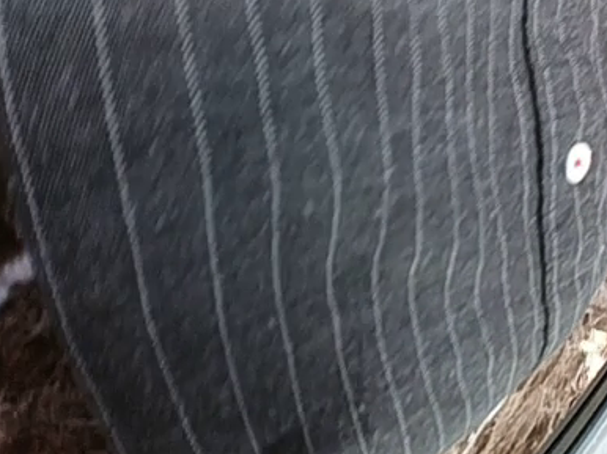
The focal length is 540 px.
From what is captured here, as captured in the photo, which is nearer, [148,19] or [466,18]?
[148,19]

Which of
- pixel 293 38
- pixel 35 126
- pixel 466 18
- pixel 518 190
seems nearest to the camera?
pixel 35 126

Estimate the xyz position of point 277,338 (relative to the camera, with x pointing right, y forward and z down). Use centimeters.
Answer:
(-0.5, 10.3, 2.1)

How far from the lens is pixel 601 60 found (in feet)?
0.493

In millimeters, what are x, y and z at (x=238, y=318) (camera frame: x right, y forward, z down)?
(-12, 96, 16)

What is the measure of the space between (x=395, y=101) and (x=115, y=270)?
63mm

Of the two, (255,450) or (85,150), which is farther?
(255,450)

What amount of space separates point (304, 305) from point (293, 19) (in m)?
0.054

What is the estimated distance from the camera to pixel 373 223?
0.111 meters

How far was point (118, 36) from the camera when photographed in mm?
72

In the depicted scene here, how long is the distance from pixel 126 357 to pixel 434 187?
0.245 feet

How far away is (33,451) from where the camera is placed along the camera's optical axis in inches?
3.59

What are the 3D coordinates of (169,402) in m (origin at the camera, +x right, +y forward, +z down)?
(-0.024, 0.091, 0.031)

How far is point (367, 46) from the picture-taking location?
0.098m

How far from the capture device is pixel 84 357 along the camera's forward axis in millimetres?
80

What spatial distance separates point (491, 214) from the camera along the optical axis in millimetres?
134

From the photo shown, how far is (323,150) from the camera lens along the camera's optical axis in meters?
0.098

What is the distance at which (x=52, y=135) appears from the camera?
0.070 meters

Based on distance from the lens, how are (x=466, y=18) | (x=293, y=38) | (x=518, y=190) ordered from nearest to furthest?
(x=293, y=38), (x=466, y=18), (x=518, y=190)

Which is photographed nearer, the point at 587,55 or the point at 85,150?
the point at 85,150

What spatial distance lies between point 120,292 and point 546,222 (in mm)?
121

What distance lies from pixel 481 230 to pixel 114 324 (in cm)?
9.2

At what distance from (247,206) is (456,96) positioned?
57mm
